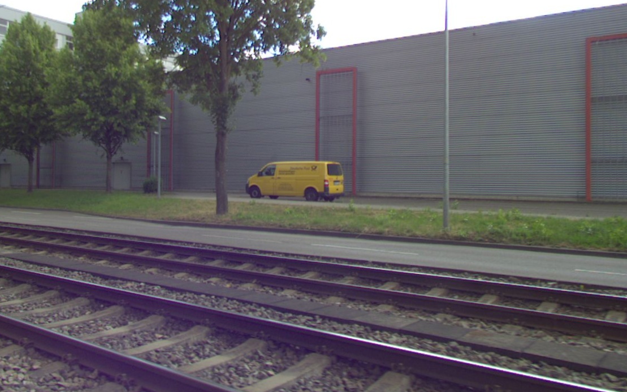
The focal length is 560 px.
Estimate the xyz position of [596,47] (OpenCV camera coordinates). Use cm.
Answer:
(1321, -688, 2854)

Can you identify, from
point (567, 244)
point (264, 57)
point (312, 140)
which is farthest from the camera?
point (312, 140)

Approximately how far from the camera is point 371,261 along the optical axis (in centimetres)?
1131

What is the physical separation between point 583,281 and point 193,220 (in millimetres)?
15099

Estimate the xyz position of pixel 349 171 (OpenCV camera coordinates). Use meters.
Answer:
(2.08, -1.44, 34.51)

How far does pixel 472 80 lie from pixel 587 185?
7486mm

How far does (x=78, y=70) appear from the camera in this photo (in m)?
33.7

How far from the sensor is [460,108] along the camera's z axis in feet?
104

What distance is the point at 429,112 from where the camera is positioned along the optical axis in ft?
106

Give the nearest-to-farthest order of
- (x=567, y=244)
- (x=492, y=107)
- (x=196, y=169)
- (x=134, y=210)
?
(x=567, y=244) → (x=134, y=210) → (x=492, y=107) → (x=196, y=169)

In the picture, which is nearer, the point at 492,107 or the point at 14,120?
the point at 492,107

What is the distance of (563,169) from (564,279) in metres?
21.4

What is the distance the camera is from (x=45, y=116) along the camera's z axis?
38898 millimetres

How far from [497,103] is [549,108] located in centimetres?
242

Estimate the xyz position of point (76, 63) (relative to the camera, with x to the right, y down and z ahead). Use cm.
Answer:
(-1564, -847, 3514)

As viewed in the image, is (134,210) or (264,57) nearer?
(264,57)

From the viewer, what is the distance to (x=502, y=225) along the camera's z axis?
16.7 meters

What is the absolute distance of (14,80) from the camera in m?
37.5

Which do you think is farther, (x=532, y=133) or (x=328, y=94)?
(x=328, y=94)

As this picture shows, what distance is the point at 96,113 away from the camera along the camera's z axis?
34049 millimetres

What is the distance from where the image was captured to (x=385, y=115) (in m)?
33.7

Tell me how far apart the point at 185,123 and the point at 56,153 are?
632 inches

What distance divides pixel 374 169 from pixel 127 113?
50.0 feet
